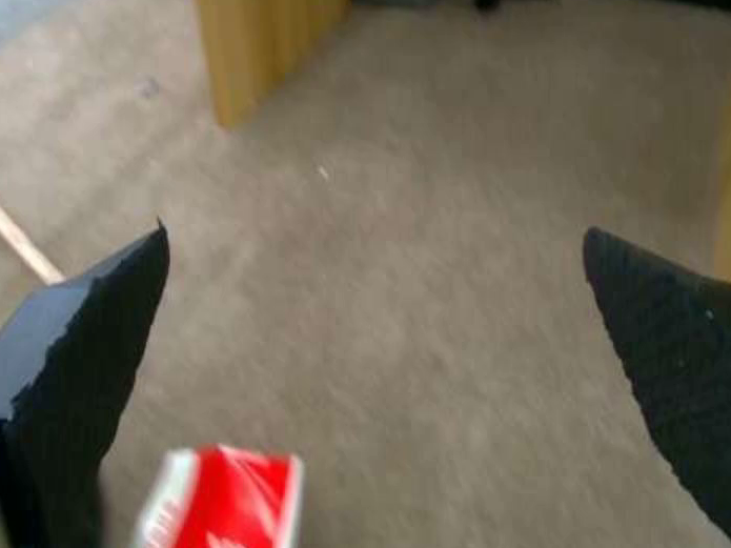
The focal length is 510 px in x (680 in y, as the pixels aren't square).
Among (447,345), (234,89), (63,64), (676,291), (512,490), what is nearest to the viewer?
(676,291)

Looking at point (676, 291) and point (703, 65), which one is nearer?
point (676, 291)

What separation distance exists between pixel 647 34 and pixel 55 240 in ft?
3.247

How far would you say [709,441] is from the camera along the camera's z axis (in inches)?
3.50

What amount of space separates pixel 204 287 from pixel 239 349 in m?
0.090

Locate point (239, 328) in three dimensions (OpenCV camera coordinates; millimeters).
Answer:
(-143, 46, 567)

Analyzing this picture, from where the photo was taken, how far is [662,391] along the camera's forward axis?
0.331ft

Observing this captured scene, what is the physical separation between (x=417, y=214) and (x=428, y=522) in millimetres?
309

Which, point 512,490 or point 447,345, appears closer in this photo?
point 512,490

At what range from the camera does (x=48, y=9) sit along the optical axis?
1.045 metres

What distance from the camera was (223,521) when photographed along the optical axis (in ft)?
1.271

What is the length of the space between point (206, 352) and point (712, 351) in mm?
519

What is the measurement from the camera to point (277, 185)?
70.3cm

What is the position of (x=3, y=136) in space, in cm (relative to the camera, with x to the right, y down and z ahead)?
(-58.9, -16.8, 78.1)

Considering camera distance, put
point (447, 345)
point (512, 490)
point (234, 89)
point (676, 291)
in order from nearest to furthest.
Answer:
1. point (676, 291)
2. point (512, 490)
3. point (447, 345)
4. point (234, 89)

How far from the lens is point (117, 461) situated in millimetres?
483

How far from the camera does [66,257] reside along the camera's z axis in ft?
2.069

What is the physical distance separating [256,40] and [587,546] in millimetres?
670

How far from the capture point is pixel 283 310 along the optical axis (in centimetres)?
57.9

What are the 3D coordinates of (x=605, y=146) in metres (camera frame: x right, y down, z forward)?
(0.339, -0.136, 0.733)

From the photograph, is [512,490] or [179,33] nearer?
[512,490]

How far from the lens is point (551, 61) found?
871 millimetres

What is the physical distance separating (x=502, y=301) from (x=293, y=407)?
249 mm
